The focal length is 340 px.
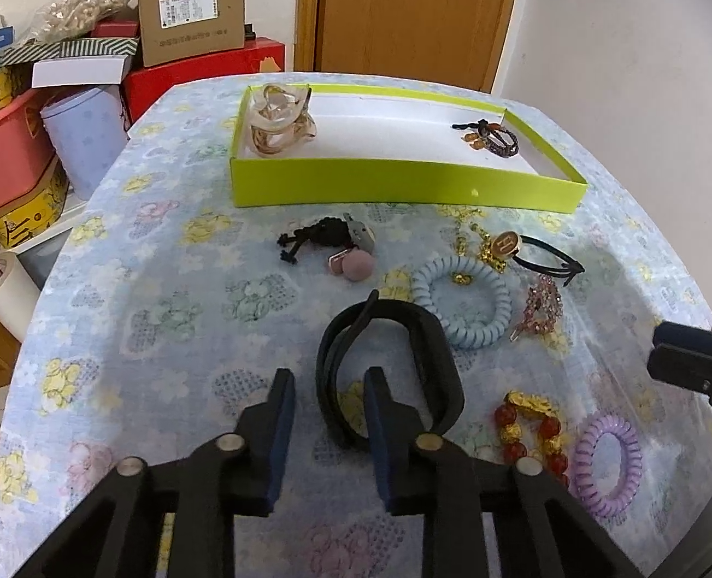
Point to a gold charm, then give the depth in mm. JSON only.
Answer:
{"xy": [505, 244], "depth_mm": 187}

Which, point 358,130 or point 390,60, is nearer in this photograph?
point 358,130

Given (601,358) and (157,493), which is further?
(601,358)

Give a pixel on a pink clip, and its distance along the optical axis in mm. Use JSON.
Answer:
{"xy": [357, 265], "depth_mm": 163}

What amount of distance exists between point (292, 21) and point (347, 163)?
905mm

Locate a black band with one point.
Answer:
(387, 369)

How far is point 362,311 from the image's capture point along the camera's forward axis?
0.448 feet

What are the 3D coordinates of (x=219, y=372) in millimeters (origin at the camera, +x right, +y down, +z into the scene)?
(-55, 34, 126)

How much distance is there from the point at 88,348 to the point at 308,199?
14.9 cm

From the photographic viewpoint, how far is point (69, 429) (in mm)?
94

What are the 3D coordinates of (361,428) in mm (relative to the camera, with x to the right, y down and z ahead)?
(3, 53, 121)

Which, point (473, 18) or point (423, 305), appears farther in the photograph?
point (473, 18)

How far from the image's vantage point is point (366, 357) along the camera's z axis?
14.1cm

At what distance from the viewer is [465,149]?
28.4 centimetres

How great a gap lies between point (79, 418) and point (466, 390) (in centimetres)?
16.9

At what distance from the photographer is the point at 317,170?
18.2 centimetres

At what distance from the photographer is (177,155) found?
22.7 centimetres

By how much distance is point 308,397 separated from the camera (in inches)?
4.96

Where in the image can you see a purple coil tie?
(606, 462)

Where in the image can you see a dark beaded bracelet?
[491,134]

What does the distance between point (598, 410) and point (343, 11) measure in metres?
1.072

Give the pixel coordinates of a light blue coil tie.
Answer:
(469, 298)

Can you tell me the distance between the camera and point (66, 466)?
8.4 centimetres
